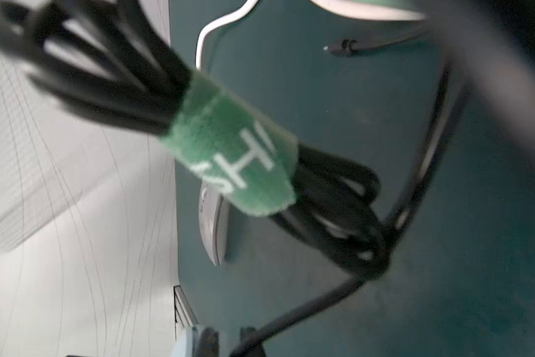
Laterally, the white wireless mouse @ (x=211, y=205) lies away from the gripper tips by 15 mm to the left.
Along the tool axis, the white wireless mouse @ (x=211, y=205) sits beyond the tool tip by 242 mm.
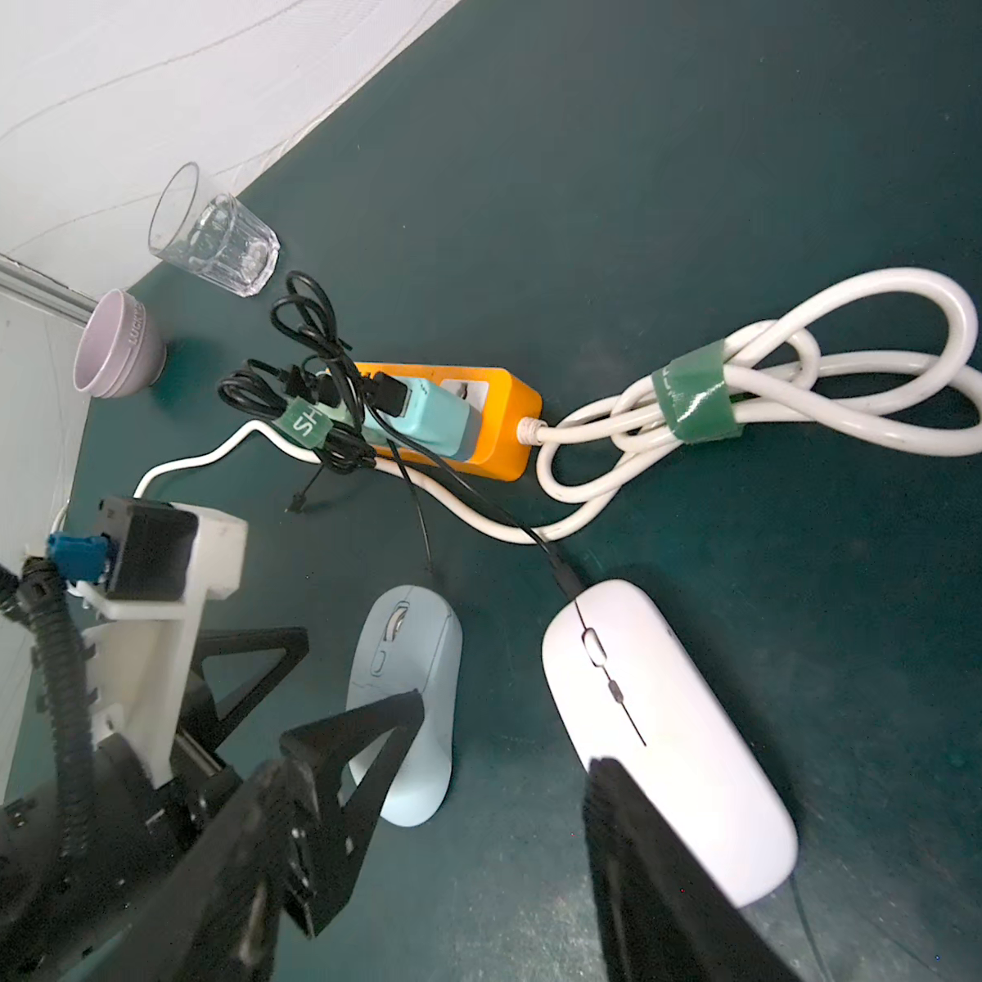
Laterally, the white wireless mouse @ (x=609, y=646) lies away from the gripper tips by 74 mm to the right.
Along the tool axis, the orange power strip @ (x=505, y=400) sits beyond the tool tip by 203 mm.
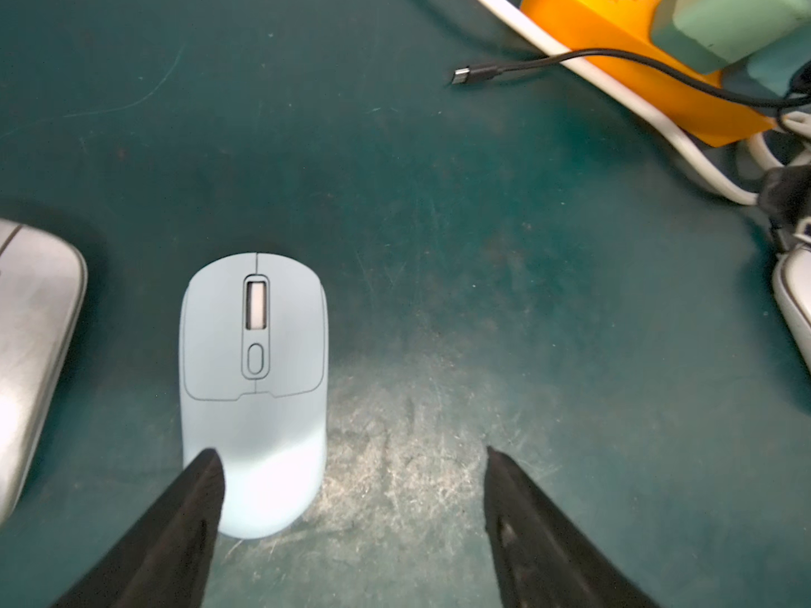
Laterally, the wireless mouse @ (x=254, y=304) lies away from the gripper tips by 38 mm to the left.
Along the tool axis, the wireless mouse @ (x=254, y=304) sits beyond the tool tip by 62 mm.
